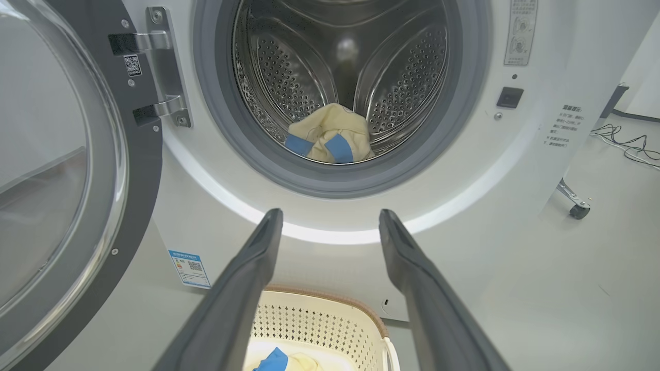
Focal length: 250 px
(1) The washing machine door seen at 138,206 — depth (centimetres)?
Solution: 30
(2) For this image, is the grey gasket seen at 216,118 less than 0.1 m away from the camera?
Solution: no
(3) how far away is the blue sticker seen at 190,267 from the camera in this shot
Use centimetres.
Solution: 50
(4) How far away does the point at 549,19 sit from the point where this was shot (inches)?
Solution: 9
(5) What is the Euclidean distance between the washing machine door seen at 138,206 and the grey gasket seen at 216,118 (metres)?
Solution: 0.14
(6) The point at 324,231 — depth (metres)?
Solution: 0.42
